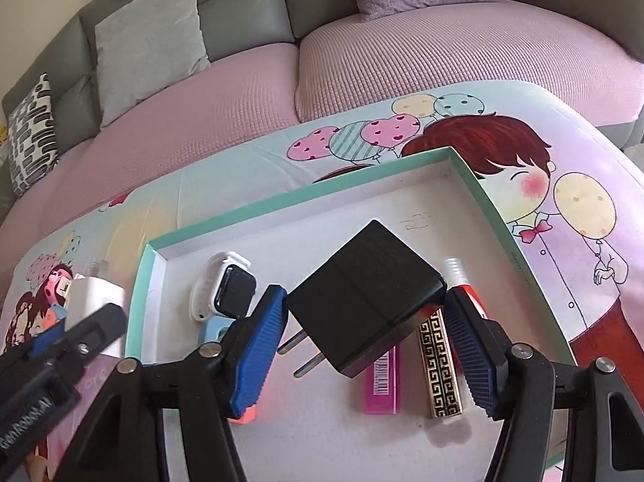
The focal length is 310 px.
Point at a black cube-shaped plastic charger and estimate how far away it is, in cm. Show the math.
Location: (374, 290)
Endpoints: (315, 345), (417, 254)
Apparent size = sqrt((417 - 315)**2 + (345 - 254)**2) = 137 px
True size ~ 4.9 cm
Distance from the camera = focal length * true size / apparent size = 310 * 4.9 / 137 = 11.1 cm
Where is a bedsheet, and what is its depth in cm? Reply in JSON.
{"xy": [597, 233], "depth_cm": 18.0}
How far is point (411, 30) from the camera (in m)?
0.515
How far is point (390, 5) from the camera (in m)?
0.620
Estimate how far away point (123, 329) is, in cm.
11.6
